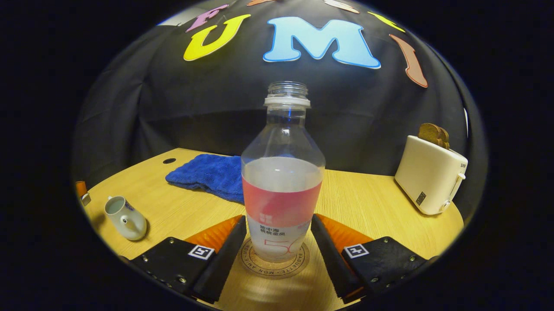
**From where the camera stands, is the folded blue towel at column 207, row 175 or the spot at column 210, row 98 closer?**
The folded blue towel at column 207, row 175, it seems.

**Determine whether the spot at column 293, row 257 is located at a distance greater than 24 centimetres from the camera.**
No

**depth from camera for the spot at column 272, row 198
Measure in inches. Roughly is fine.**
Approximately 3 inches.

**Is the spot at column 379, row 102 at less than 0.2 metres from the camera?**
No

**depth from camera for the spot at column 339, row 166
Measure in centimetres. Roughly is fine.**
Estimated at 40 centimetres.

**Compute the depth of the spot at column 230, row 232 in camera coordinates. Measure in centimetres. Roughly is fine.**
Approximately 10 centimetres.

